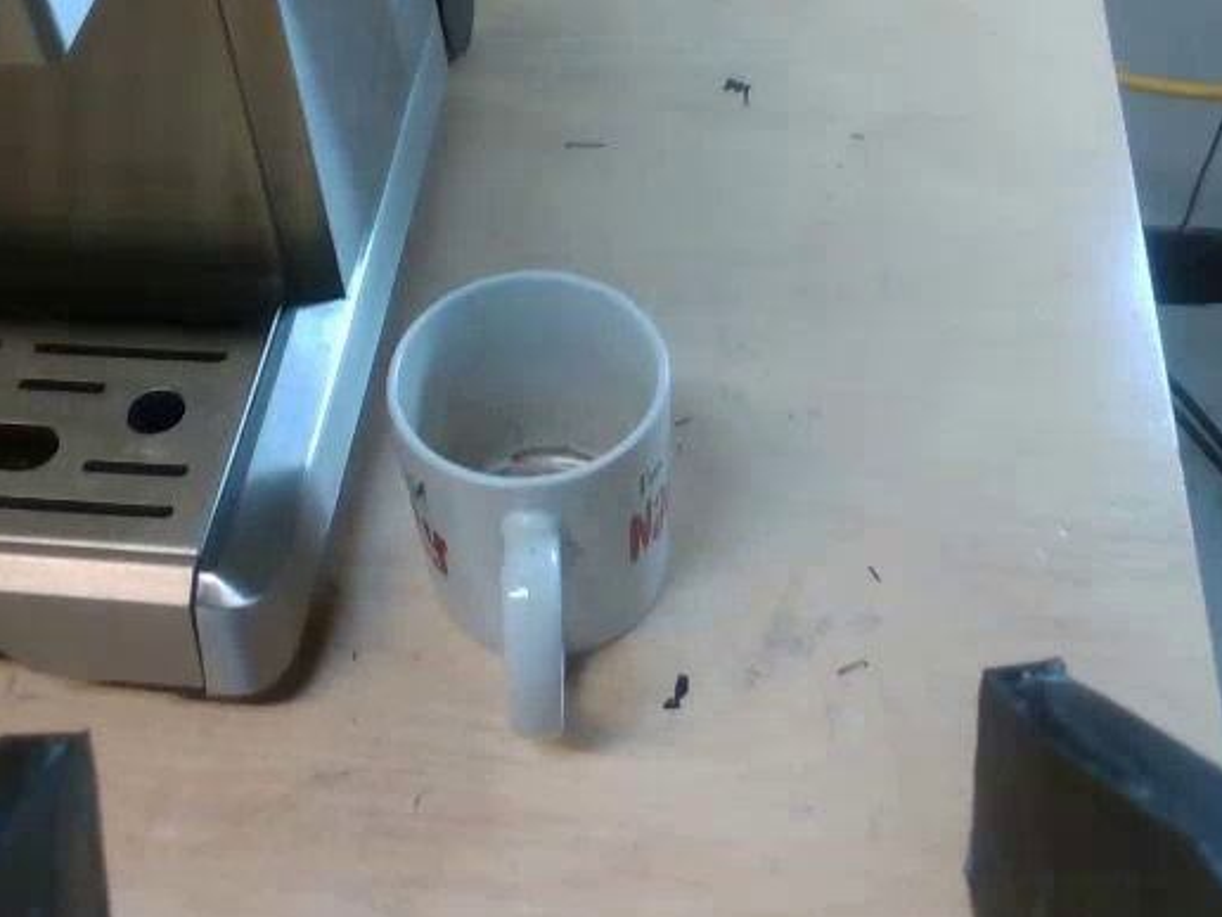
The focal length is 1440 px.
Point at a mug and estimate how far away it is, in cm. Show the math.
Position in the image: (529, 380)
Edge pixels: (528, 273), (528, 733)
Span in pixels = 733 - 273 = 460 px
True span ≈ 13.6 cm
Depth = focal length × true span / span in pixels = 1440 × 13.6 / 460 = 42.6 cm
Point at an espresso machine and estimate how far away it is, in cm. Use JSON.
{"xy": [76, 145], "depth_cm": 45.5}
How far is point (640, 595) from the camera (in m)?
0.458
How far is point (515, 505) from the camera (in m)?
0.396
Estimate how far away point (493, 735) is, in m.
0.449
